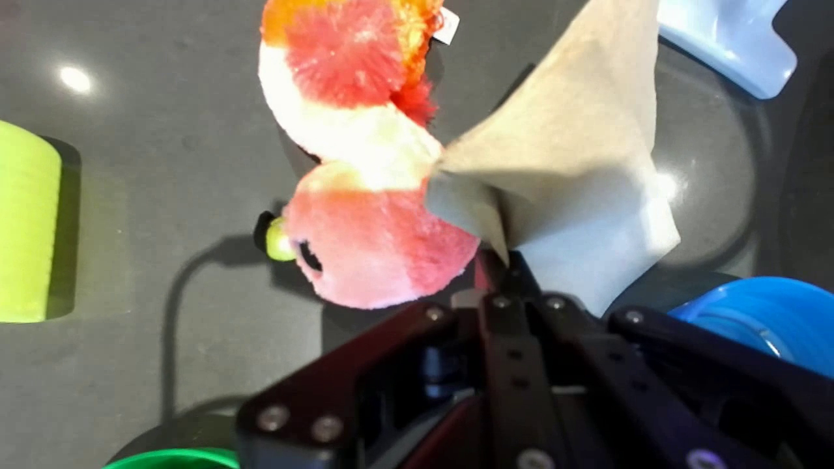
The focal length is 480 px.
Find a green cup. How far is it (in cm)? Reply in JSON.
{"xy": [30, 160], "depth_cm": 22.3}
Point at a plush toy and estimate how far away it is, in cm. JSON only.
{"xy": [378, 253], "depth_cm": 19.5}
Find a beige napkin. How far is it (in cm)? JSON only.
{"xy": [543, 183], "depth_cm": 14.9}
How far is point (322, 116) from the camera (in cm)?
20.2
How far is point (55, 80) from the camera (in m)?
0.266
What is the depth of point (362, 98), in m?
0.197
